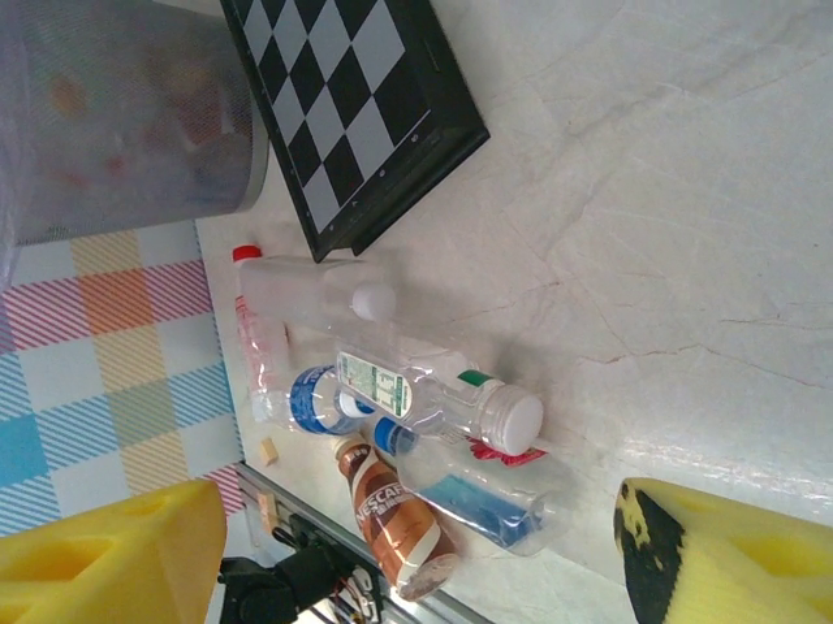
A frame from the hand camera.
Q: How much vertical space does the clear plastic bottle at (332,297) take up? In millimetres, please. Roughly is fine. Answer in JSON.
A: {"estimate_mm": 58}
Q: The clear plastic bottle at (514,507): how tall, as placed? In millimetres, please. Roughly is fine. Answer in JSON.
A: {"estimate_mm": 56}
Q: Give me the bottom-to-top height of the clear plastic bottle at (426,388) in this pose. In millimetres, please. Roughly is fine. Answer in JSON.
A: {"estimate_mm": 61}
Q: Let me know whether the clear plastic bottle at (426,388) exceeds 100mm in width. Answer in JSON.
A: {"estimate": false}
